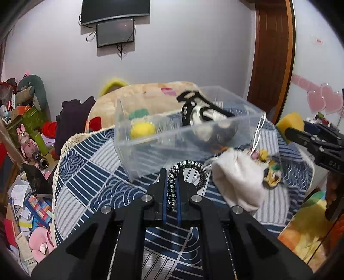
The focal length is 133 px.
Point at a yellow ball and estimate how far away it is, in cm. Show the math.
Position in the image: (142, 129)
Opposite edges: (130, 132), (154, 126)
Size in pixels = √((154 − 130)² + (132 − 126)²) = 25 px
Real size ≈ 4.5 cm
Distance from the camera = focal length × real size ÷ size in pixels = 133 × 4.5 ÷ 25 = 23.9 cm
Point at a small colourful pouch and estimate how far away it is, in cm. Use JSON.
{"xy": [271, 172], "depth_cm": 15.7}
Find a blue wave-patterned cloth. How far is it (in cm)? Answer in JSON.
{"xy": [90, 172], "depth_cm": 20.2}
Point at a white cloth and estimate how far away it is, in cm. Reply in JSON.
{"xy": [236, 180], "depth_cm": 13.2}
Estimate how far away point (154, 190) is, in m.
0.087
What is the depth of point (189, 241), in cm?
12.0
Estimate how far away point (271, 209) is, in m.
0.131
